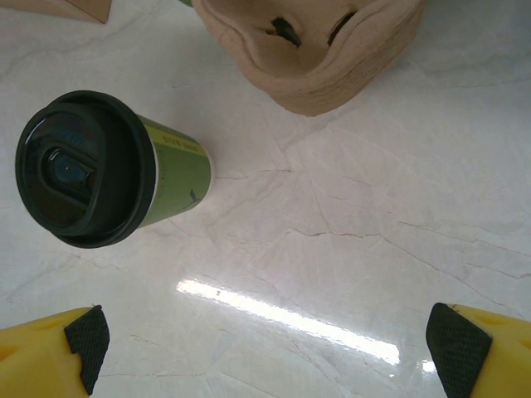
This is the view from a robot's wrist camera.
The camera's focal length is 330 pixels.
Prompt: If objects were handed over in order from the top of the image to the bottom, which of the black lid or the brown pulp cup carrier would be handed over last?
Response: The black lid

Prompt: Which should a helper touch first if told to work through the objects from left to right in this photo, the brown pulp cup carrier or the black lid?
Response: The black lid

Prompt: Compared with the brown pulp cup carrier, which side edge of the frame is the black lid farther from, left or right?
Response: Right

